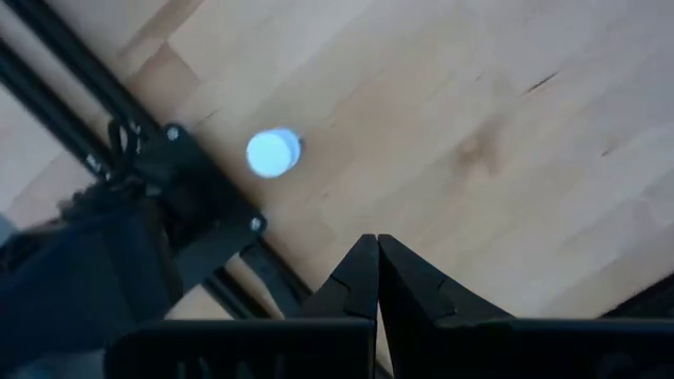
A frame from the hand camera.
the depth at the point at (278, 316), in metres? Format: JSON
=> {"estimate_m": 0.339}
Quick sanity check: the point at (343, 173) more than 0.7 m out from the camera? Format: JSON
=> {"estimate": false}
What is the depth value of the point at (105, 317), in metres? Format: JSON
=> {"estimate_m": 0.188}
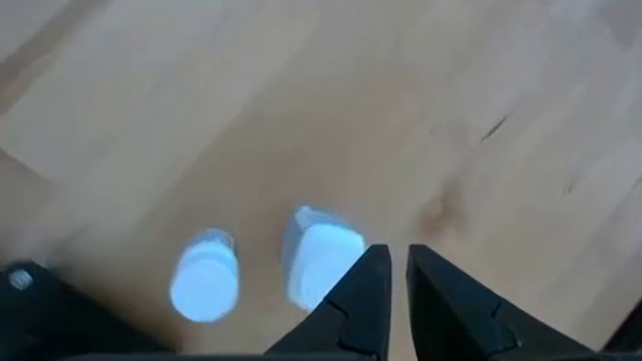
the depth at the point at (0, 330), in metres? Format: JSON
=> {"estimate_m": 0.244}
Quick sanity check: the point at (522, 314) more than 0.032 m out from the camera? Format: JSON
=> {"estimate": true}
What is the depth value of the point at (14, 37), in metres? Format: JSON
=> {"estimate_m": 0.251}
